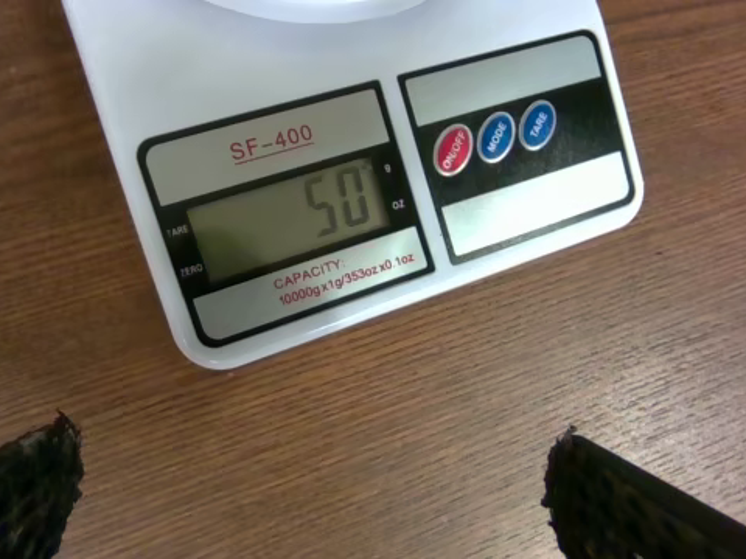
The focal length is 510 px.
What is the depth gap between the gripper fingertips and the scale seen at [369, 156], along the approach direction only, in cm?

7.0 centimetres

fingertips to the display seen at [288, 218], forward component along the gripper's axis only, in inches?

2.3 inches

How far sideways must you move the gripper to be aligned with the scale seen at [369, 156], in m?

Right: 0.014 metres

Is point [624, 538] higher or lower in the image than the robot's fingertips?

Lower

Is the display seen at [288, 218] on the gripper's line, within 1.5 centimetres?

No

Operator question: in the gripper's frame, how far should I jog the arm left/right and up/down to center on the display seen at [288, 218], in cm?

Left: 0.9 centimetres, up: 2.8 centimetres

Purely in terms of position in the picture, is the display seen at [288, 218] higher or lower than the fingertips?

Higher

